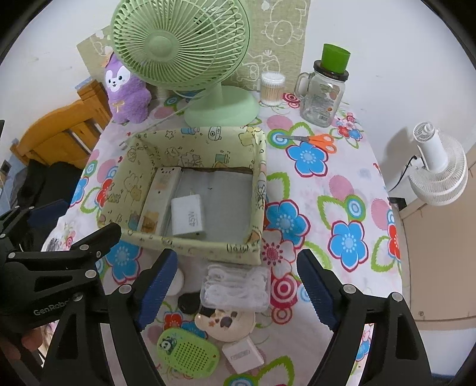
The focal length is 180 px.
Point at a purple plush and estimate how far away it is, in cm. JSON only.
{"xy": [129, 97], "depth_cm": 32.9}
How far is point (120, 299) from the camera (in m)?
0.06
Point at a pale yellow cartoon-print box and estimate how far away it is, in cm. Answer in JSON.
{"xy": [233, 149], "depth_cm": 24.8}
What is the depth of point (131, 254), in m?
0.26
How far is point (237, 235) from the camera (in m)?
0.26
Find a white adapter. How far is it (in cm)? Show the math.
Location: (187, 209)
Opposite edges: (171, 217), (203, 214)
Size in pixels = sqrt((203 - 171)**2 + (217 - 214)**2) = 32 px
True size ~ 4.5 cm
Distance = focal length * true size / size in pixels = 180 * 4.5 / 32 = 25.3 cm
